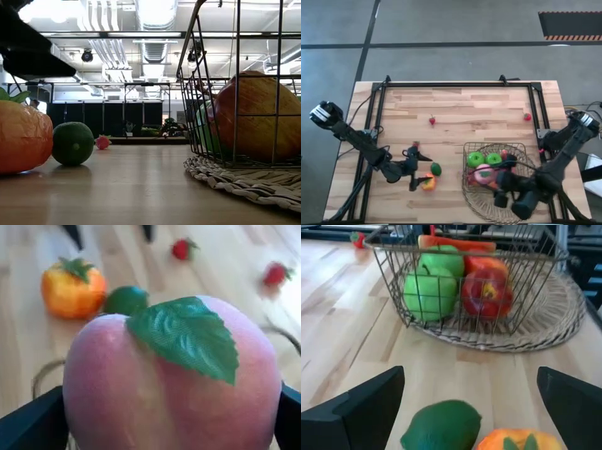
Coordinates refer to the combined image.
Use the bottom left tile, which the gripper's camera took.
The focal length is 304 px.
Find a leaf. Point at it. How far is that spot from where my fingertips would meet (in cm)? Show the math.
Where the fingertips would meet: at (179, 402), depth ≈ 10.9 cm
Leaf: at (189, 334), depth ≈ 8.4 cm
Forward = object depth - fingertip depth = 8.4 - 10.9 = -2.5 cm
Right of the fingertips ≈ 0.1 cm
Down from the fingertips ≈ -2.3 cm
Distance = √(forward² + right² + down²) = √((-2.5)² + 0.1² + (-2.3)²) = 3.4 cm
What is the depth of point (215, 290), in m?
0.464
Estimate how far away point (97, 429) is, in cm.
8.1
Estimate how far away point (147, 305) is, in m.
0.390
